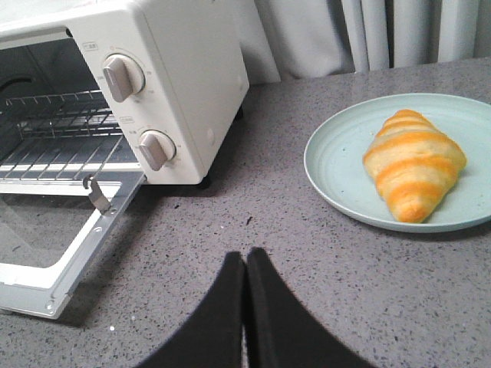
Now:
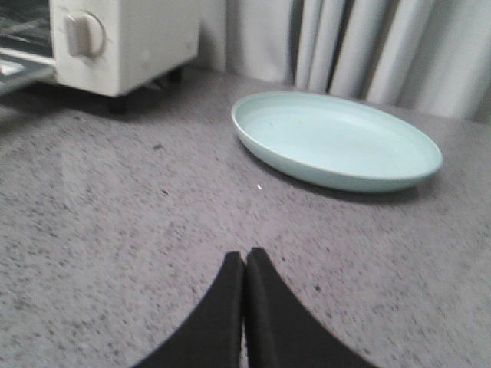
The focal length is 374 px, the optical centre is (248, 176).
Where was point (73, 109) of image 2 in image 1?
[170, 197]
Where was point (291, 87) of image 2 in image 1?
[351, 75]
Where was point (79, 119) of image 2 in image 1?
[178, 207]
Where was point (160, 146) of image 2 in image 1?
[251, 218]
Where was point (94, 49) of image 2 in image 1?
[170, 157]
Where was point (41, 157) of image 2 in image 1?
[167, 268]
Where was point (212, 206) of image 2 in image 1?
[316, 285]
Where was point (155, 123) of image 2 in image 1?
[238, 188]
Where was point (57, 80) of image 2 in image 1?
[149, 182]
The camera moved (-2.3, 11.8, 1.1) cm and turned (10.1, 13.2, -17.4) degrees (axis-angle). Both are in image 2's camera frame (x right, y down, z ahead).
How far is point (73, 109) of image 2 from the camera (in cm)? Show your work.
Same point in image 1: (170, 197)
Lens distortion: small
Corrected for the turn = (170, 197) rotated by (-10.1, -13.2, 17.4) degrees = (58, 227)
Shift in y = 227 - 109 = 118 px
Pixels from centre = 227 - 176 = 51 px
Depth = (focal length · move down - pixels from centre · move ahead) / shift = (374 · 11.8 - 51 · 1.1) / 118 = (4413.2 - 56.1) / 118 = 4357.1 / 118 = 36.9 cm
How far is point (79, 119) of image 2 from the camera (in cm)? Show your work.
Same point in image 1: (178, 207)
Lens distortion: small
Corrected for the turn = (178, 207) rotated by (-10.1, -13.2, 17.4) degrees = (63, 240)
Shift in y = 240 - 119 = 121 px
Pixels from centre = 240 - 176 = 64 px
Depth = (focal length · move down - pixels from centre · move ahead) / shift = (374 · 11.8 - 64 · 1.1) / 121 = (4413.2 - 70.4) / 121 = 4342.8 / 121 = 35.9 cm
